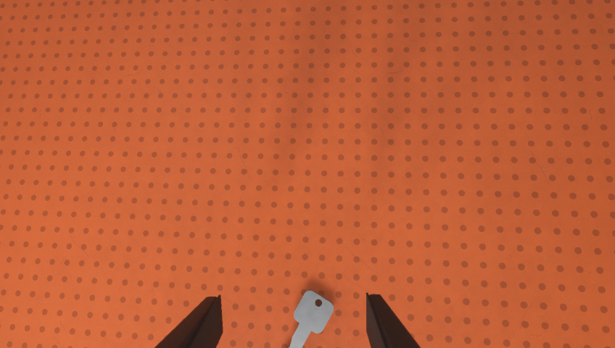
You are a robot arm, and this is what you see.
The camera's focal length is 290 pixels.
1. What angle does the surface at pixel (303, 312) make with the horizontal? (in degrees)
0 deg
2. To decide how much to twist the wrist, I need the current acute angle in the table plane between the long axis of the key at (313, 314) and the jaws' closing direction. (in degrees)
58 deg
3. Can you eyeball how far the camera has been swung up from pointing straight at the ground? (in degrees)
9 deg
